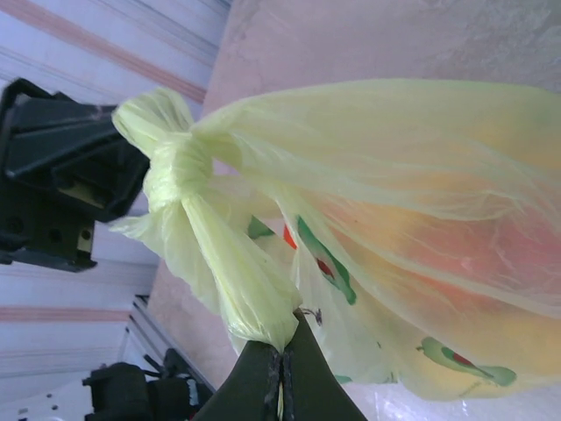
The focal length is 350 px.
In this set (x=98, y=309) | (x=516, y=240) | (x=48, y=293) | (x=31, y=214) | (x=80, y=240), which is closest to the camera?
(x=31, y=214)

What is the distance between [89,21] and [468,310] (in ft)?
2.464

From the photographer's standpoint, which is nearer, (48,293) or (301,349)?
(301,349)

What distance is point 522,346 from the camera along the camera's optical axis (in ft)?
0.757

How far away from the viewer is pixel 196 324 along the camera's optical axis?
0.558 m

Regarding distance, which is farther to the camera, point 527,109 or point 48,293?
point 48,293

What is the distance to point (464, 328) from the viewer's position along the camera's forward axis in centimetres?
25.1

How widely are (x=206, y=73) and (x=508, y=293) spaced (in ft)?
2.427

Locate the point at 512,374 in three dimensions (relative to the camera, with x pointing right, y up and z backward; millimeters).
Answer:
(158, -112, -231)

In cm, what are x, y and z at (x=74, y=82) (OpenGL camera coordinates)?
(-37.9, 23.3, -63.7)

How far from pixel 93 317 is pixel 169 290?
0.213 meters

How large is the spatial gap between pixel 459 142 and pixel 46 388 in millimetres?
846

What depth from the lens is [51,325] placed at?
677 mm

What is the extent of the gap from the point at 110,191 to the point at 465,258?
10.18 inches

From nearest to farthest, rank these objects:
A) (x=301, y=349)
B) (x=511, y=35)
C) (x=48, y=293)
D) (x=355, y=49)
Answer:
(x=301, y=349) < (x=511, y=35) < (x=355, y=49) < (x=48, y=293)

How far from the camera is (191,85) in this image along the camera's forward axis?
775 mm

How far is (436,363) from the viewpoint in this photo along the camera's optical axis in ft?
0.839

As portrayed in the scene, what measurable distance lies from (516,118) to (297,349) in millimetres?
283

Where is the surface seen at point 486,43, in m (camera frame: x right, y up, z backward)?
(0.187, 0.148, -0.307)

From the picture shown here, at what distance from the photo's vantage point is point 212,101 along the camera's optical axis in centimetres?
69.1

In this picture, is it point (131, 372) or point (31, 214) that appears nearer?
point (31, 214)

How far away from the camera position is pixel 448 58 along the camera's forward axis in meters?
0.332

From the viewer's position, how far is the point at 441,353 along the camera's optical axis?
0.252 metres
